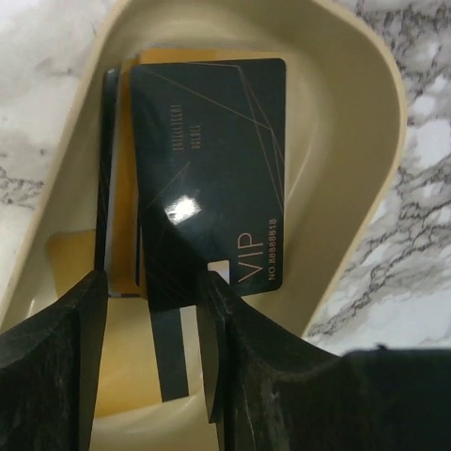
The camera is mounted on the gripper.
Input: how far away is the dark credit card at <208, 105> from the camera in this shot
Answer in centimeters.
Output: It's 13.4 centimeters away.
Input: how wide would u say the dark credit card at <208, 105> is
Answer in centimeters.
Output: I'd put it at 5.2 centimeters.
